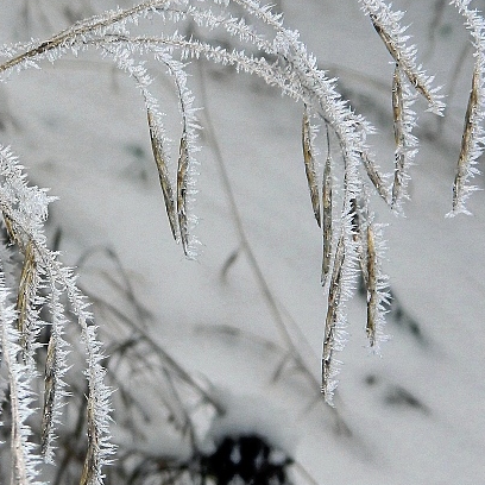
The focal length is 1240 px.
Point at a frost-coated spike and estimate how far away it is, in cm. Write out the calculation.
Location: (468, 147)
Edges: (459, 213), (478, 68)
Apparent size = sqrt((478 - 459)^2 + (213 - 68)^2) = 146 px
Actual size ≈ 2.1 cm
Depth = focal length * actual size / apparent size = 1240 * 2.1 / 146 = 17.8 cm
